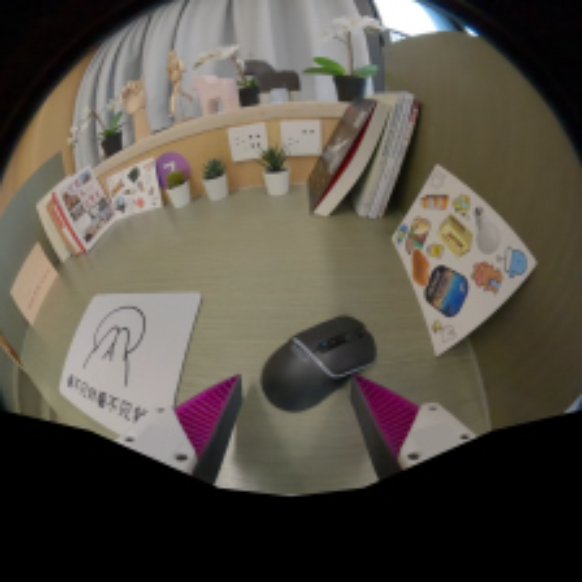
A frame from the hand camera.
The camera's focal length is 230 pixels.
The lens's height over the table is 205 mm.
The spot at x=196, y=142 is 147 mm above the table.
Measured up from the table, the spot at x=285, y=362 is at 32 mm.
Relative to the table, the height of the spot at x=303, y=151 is 85 mm.
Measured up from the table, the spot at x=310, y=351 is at 39 mm.
